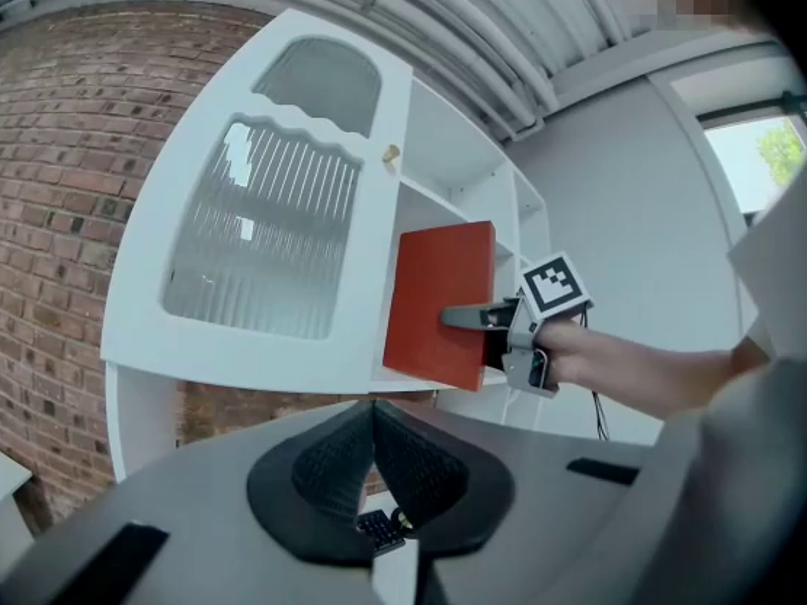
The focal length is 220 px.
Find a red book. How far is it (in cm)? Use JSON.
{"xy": [448, 263], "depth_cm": 34.0}
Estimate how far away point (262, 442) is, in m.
0.07
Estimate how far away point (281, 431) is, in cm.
7.8
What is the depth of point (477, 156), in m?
0.57
